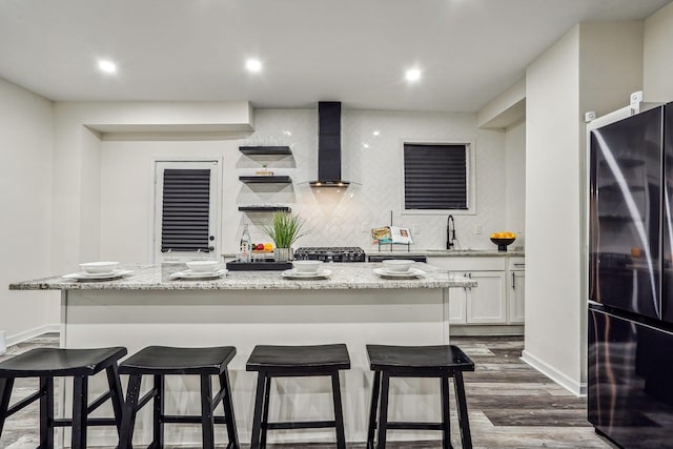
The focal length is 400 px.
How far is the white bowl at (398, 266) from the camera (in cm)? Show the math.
Endpoints: (382, 264), (414, 264)
Physical span ≈ 16.1 cm
Apparent span = 414 - 382 = 32 px
Depth = focal length · physical span / apparent span = 400 · 16.1 / 32 = 201.3 cm
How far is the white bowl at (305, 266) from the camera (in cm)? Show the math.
Endpoints: (292, 266), (321, 266)
Physical span ≈ 14.9 cm
Apparent span = 321 - 292 = 29 px
Depth = focal length · physical span / apparent span = 400 · 14.9 / 29 = 205.5 cm
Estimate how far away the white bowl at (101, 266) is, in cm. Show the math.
Endpoints: (79, 267), (119, 265)
Physical span ≈ 19.6 cm
Apparent span = √((119 - 79)² + (267 - 265)²) = 40 px
Depth = focal length · physical span / apparent span = 400 · 19.6 / 40 = 196.0 cm
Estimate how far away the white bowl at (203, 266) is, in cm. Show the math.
Endpoints: (186, 266), (220, 266)
Physical span ≈ 16.9 cm
Apparent span = 220 - 186 = 34 px
Depth = focal length · physical span / apparent span = 400 · 16.9 / 34 = 198.8 cm
